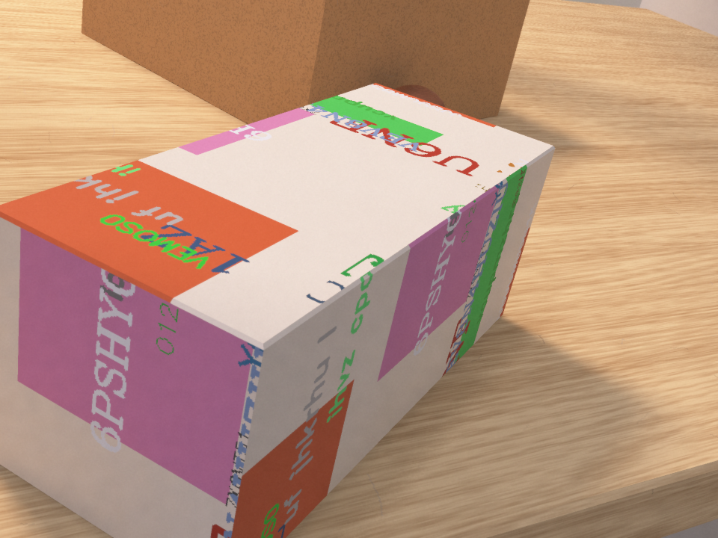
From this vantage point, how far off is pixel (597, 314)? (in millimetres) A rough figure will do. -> 362 mm.
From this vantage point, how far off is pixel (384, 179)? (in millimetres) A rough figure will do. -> 253 mm.
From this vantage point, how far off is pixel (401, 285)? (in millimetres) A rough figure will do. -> 223 mm.
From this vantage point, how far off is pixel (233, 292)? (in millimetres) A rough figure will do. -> 182 mm.
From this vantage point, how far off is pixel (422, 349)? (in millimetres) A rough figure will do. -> 264 mm.
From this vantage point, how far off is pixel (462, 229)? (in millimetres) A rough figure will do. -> 252 mm.
